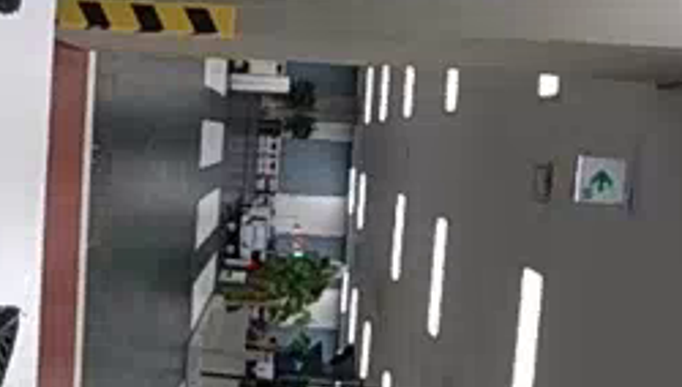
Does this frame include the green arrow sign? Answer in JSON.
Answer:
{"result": true}
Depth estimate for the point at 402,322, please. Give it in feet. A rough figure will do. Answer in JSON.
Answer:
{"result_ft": 26}
